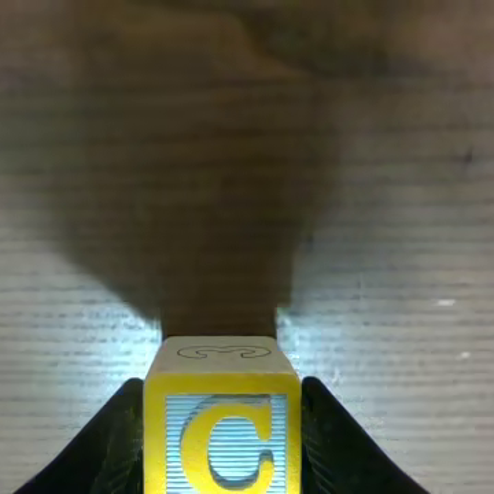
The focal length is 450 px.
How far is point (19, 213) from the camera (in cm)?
10.0
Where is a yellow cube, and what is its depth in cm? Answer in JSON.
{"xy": [221, 384], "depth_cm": 8.0}
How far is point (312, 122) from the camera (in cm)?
9.3
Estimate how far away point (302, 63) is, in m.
0.09
